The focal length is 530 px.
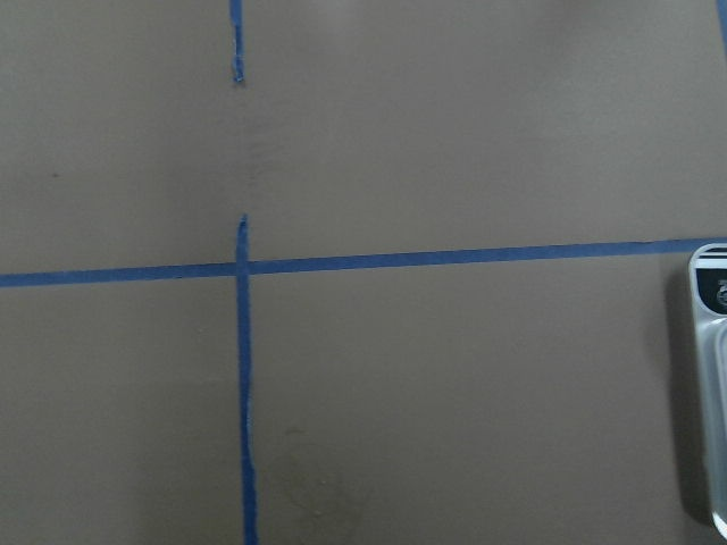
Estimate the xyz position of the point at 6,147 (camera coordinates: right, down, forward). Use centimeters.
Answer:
(-28.1, -10.1, 41.4)

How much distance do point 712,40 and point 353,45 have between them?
0.947 ft

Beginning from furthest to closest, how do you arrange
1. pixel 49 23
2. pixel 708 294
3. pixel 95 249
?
pixel 49 23 → pixel 95 249 → pixel 708 294

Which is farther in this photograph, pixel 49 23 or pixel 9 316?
pixel 49 23

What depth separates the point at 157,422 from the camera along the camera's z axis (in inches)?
15.05

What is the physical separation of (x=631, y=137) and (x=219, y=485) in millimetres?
404

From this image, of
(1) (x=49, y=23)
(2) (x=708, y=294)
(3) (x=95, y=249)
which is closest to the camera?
(2) (x=708, y=294)

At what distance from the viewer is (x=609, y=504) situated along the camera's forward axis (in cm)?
37.1

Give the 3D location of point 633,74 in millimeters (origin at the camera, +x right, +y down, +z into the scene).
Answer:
(214, -160, 418)

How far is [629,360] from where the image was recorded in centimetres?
38.6

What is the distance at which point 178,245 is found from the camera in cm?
40.1

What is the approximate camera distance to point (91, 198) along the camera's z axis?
40.7 centimetres

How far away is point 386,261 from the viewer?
1.307 ft

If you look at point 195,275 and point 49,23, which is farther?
point 49,23

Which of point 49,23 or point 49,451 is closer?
point 49,451

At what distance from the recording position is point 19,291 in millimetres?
397

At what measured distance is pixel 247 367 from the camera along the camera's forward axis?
38.7 cm

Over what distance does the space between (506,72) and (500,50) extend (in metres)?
0.019

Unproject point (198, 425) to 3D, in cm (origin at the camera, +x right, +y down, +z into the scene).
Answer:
(-12.0, 10.8, 38.2)

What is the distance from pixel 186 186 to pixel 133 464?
209 millimetres

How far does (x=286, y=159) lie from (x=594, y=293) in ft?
0.834

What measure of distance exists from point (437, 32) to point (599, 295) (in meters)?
0.243

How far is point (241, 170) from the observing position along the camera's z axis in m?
0.410
